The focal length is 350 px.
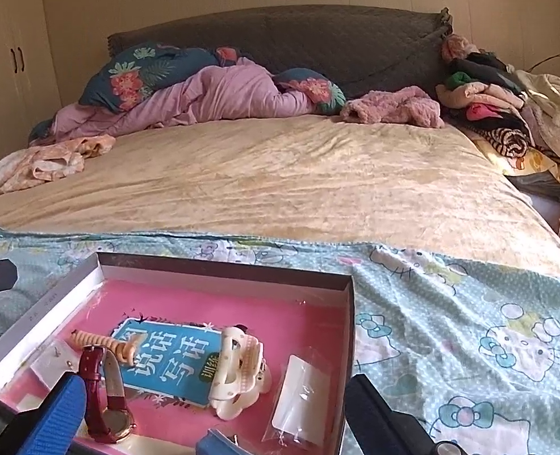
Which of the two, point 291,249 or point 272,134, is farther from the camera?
point 272,134

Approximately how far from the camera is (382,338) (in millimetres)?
304

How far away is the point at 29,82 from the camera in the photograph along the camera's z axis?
209.5cm

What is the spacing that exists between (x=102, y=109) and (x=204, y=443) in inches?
58.56

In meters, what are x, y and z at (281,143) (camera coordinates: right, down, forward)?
(0.009, -0.241, 0.982)

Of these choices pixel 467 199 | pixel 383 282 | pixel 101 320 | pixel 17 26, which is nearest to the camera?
pixel 101 320

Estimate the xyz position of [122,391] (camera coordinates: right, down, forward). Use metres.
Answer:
(-0.115, 0.121, 0.220)

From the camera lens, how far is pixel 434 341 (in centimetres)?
28.8

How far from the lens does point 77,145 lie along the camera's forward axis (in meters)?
1.065

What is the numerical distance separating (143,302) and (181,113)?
4.216ft

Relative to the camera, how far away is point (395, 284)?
37.8 centimetres

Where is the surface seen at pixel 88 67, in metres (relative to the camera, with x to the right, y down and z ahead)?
(-1.427, -1.357, 2.282)

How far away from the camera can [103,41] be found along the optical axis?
85.10 inches

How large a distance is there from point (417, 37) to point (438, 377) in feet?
6.366

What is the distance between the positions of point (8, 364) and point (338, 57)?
1.963 metres

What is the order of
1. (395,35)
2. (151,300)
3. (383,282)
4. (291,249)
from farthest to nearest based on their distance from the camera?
(395,35) > (291,249) > (383,282) > (151,300)

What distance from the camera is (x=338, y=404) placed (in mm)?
222

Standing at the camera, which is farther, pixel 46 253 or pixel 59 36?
pixel 59 36

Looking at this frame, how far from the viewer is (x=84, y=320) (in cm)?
31.9

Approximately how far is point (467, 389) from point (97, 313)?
14.63 inches

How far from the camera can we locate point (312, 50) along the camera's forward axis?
1785 millimetres

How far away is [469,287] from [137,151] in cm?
102.8

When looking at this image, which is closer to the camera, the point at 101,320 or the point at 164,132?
the point at 101,320
